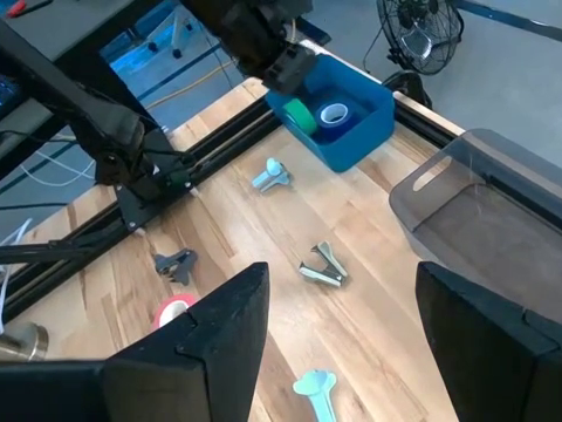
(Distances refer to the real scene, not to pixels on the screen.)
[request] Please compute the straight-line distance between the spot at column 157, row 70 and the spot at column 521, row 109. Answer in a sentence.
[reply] A straight line from the spot at column 157, row 70 to the spot at column 521, row 109 would be 2.62m long.
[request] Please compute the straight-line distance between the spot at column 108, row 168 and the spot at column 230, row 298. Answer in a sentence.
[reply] A straight line from the spot at column 108, row 168 to the spot at column 230, row 298 would be 0.52m long.
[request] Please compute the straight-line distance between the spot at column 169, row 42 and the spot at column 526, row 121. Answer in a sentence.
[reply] A straight line from the spot at column 169, row 42 to the spot at column 526, row 121 would be 2.84m long.
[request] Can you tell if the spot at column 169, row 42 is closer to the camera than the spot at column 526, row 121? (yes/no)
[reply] no
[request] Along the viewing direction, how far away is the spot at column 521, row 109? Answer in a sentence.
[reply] Relative to the camera, the spot at column 521, row 109 sits at a depth of 1.51m.
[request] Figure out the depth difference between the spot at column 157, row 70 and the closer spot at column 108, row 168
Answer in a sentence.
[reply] In this image, the spot at column 157, row 70 is behind the spot at column 108, row 168 by roughly 2.55m.
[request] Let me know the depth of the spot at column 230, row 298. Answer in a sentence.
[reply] The spot at column 230, row 298 lies at roughly 0.08m from the camera.
